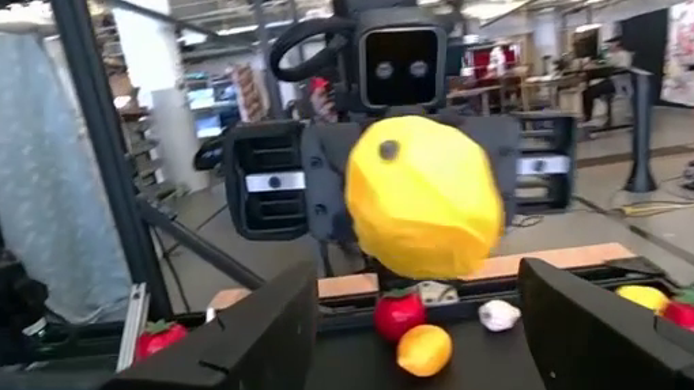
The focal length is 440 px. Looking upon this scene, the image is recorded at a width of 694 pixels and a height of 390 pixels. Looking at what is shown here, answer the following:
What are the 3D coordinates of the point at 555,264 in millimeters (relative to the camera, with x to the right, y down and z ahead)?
(344, 114, 702)

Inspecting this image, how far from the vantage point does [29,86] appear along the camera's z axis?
8.626ft

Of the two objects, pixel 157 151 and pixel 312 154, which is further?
pixel 157 151

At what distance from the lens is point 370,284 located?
0.76m

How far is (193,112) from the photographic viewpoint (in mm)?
5129

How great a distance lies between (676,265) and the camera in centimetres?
228.0

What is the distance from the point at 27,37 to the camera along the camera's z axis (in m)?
2.69

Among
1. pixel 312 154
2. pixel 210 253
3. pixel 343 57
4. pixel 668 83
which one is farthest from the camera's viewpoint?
pixel 668 83

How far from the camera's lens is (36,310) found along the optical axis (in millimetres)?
718

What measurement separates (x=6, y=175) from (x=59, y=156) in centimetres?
32.9

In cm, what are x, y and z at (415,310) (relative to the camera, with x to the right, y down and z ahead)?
(9.1, 15.3, 57.3)

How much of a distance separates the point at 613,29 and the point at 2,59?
5.22 metres

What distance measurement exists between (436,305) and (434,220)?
52.2 cm

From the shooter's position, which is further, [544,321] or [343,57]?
[343,57]

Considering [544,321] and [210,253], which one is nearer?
[544,321]

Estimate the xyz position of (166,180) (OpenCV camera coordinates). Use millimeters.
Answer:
(-2024, -165, 5055)

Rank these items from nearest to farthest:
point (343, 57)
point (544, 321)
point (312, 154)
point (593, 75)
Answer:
1. point (544, 321)
2. point (312, 154)
3. point (343, 57)
4. point (593, 75)

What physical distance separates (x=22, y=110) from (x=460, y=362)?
291.8cm

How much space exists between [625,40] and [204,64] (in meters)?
4.61

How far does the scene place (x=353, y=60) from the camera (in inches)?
9.80

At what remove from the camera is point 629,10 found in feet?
14.50

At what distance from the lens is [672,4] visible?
13.820 ft

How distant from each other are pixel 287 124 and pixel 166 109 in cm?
517.3
